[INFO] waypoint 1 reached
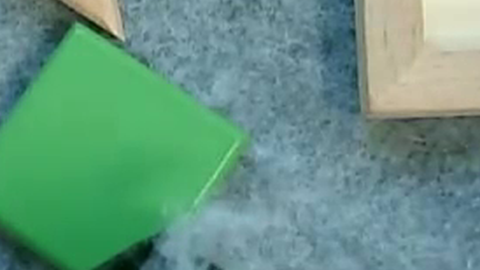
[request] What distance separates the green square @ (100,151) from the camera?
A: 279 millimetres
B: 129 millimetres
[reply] B
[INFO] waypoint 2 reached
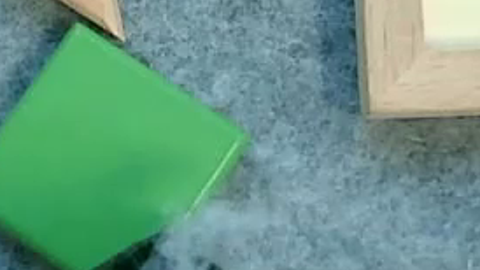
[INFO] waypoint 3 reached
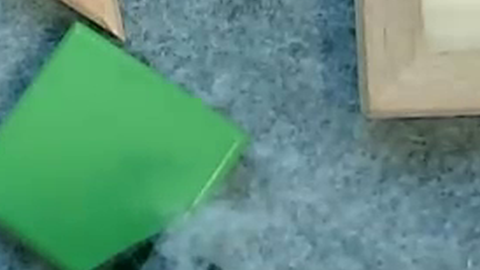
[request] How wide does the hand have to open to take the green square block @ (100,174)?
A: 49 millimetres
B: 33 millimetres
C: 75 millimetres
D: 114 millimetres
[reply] B
